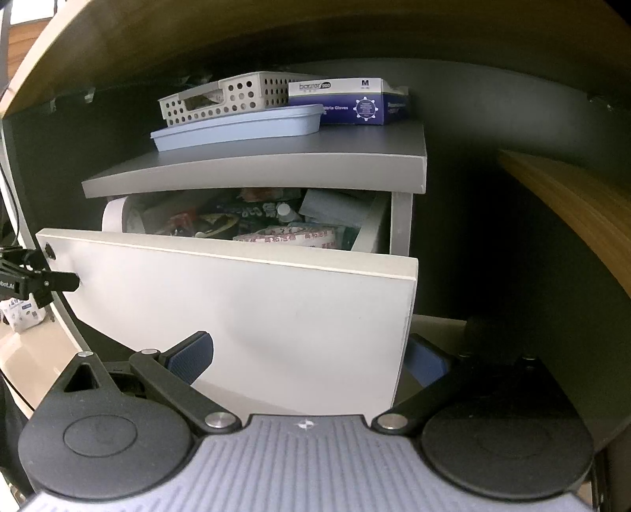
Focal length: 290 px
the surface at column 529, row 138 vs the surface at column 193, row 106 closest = The surface at column 193, row 106.
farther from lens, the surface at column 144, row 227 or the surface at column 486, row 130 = The surface at column 486, row 130.
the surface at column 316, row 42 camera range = 14.5 inches.
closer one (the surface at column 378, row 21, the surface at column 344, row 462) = The surface at column 344, row 462.
